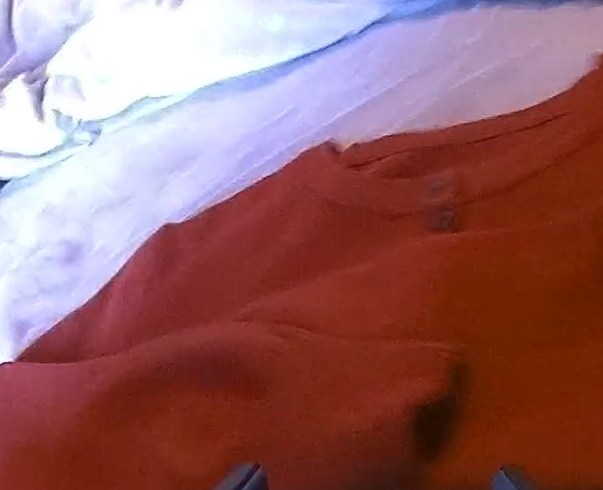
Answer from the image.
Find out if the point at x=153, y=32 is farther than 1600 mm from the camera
no
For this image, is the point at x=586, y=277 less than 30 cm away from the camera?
yes
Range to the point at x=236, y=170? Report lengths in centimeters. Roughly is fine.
48 cm
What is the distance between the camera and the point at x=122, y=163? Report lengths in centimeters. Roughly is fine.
65 cm
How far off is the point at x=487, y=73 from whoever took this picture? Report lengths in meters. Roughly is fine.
0.40 m
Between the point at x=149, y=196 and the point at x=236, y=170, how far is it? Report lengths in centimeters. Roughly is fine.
9 cm
